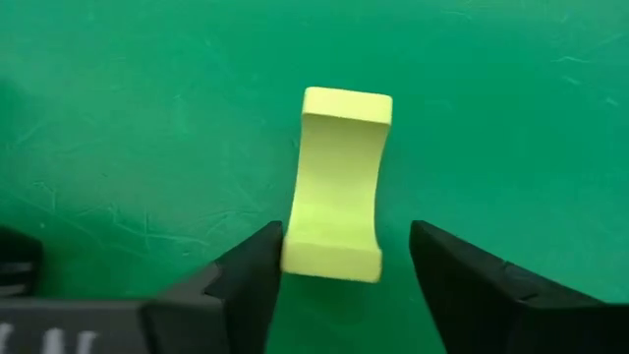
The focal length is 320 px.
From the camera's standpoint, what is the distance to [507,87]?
0.456 ft

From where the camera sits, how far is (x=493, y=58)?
142 millimetres

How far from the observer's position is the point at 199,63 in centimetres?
13.6

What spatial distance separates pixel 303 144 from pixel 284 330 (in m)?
0.067

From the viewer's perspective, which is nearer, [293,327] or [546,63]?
[293,327]

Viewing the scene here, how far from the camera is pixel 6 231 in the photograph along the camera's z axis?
0.326 ft

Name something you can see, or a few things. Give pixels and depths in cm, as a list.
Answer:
- yellow-green block [335,192]: 11.2 cm
- green table [511,117]: 13.6 cm

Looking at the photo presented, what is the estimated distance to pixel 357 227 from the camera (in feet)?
0.343

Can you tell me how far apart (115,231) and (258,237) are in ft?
0.220

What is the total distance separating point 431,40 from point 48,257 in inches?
7.03

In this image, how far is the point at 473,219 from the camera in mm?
125

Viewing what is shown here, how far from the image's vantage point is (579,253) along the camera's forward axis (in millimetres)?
123

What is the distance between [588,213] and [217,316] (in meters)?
0.147

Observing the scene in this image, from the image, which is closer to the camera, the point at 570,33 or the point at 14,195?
the point at 14,195

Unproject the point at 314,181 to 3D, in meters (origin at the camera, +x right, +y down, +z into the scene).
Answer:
(-0.001, 0.001, 0.111)

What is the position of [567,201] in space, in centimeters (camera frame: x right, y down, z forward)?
(10.2, 0.9, 12.8)

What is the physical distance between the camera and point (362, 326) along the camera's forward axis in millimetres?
114
